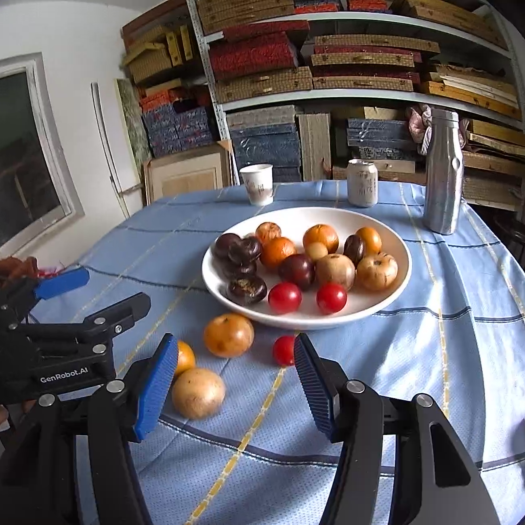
Operator: Reading the image from its left edge, does the small tan round fruit at (198,391) come later than the small red tomato at (330,296)?
Robot: no
Operator: Cropping steadily from the right border, which object starts losing pixels first: the small red tomato at (330,296) or the round brown fruit at (229,332)?
Robot: the small red tomato
